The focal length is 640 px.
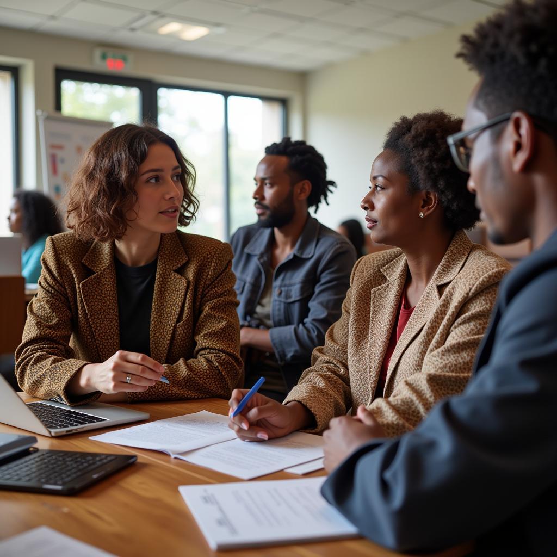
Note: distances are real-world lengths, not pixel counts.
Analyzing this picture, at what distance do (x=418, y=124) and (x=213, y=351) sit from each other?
2.58 feet

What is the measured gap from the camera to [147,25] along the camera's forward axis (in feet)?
19.3

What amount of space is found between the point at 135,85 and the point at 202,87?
0.82m

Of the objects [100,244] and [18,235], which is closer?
[100,244]

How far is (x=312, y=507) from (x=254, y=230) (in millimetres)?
2147

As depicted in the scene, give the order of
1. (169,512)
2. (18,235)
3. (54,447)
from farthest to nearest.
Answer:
(18,235), (54,447), (169,512)

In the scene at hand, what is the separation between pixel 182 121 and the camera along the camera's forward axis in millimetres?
7199

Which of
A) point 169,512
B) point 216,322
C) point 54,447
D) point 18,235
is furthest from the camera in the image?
point 18,235

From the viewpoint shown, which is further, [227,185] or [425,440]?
[227,185]

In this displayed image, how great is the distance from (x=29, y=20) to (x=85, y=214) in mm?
4596

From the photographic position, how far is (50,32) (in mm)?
6055

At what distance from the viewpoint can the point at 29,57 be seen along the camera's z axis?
19.7 ft

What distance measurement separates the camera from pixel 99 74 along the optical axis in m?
6.57

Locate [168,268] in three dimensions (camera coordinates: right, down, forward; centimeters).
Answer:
(-32, -3, 184)

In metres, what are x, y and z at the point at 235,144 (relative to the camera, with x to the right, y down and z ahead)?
(-0.51, -1.58, 7.58)

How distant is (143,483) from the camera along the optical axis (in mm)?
1023

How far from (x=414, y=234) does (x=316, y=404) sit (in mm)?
481

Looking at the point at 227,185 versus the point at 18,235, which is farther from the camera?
the point at 227,185

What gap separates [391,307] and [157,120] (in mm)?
5854

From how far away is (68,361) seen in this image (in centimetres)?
156

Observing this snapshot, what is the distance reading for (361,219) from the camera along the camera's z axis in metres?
7.51

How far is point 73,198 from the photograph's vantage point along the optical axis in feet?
6.63

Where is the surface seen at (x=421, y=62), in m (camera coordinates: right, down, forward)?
(1.45, -2.19, 6.48)
